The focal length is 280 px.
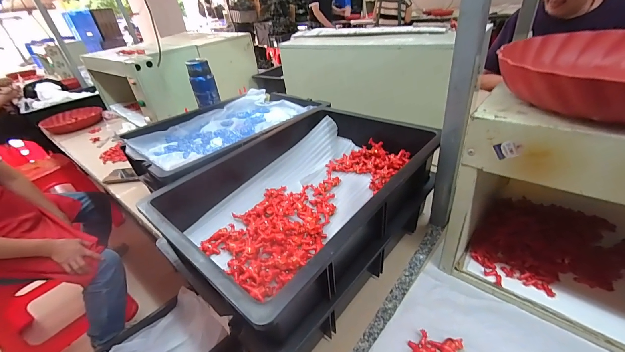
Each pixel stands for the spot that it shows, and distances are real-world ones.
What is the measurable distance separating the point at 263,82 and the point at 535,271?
1260 millimetres

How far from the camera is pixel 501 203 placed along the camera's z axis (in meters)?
0.56

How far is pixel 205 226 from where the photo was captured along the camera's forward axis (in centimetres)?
48.6

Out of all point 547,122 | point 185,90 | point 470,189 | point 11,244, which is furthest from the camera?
point 185,90

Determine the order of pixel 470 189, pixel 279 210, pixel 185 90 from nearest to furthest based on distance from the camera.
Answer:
pixel 470 189 < pixel 279 210 < pixel 185 90

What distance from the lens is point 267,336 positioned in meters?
0.32

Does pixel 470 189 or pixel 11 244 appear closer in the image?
pixel 470 189

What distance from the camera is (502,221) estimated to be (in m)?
0.51

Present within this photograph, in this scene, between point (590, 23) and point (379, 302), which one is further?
point (590, 23)

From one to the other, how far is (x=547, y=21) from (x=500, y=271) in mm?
1010

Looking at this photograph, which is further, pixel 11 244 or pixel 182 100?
pixel 182 100

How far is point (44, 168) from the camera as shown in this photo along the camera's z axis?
152.6 centimetres

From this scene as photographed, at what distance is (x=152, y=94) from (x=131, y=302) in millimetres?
991

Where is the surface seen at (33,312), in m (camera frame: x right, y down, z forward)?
(-1.289, 0.633, 1.288)

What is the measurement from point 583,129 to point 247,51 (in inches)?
51.10

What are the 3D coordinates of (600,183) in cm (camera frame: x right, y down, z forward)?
(28.6, 0.7, 27.7)

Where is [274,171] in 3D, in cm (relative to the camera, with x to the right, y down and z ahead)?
(-8.0, -1.0, 58.5)

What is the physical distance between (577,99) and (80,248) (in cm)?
126.7

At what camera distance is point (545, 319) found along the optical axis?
0.39m

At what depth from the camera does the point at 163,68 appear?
101.6 centimetres

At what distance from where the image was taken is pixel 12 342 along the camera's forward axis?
105.0cm

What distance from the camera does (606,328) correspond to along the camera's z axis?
1.193 feet

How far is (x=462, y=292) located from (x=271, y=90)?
1.19 meters
